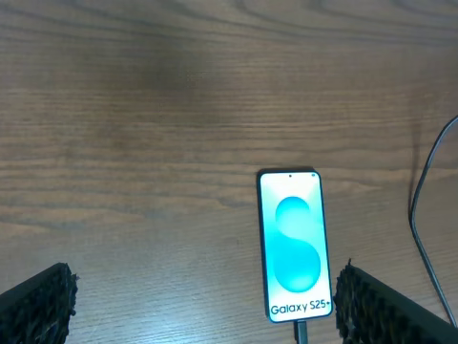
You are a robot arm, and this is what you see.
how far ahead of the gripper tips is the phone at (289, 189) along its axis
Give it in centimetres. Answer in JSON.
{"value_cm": 22.7}
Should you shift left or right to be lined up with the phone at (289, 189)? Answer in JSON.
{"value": "right"}
